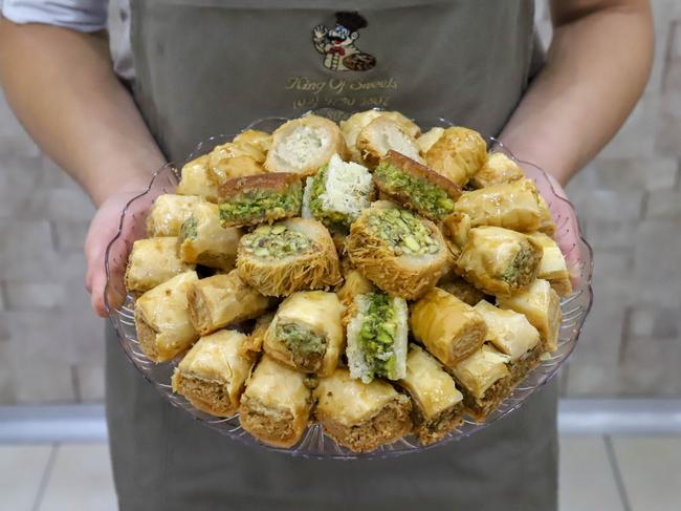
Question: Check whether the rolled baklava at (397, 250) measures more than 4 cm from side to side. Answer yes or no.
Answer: Yes

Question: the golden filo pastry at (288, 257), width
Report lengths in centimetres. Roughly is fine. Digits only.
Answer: 6

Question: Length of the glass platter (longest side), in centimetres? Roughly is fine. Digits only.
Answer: 33

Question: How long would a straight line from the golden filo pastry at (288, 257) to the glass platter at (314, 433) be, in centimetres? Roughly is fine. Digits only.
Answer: 12

